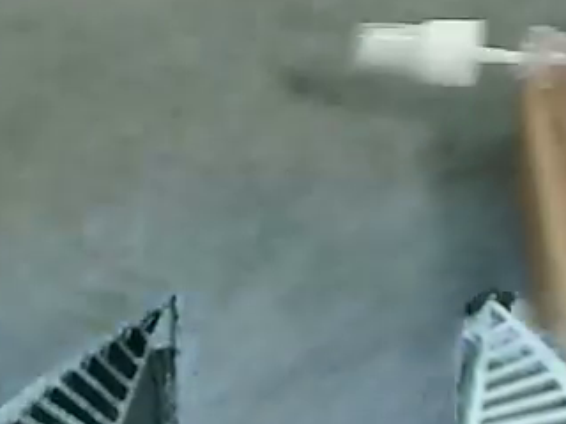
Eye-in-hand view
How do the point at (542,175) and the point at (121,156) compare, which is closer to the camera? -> The point at (542,175) is closer to the camera.
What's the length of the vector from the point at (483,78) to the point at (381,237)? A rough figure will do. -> roughly 0.09 metres
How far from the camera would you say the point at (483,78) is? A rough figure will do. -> Looks like 0.34 metres.
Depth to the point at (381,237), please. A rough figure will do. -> It's roughly 0.30 metres from the lens.
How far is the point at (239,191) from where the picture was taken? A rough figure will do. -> Roughly 0.32 metres.
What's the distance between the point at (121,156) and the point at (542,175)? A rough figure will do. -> roughly 0.17 metres
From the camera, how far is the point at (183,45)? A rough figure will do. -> I'd say 0.37 metres.
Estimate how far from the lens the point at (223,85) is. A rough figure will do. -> Looks like 0.35 metres.
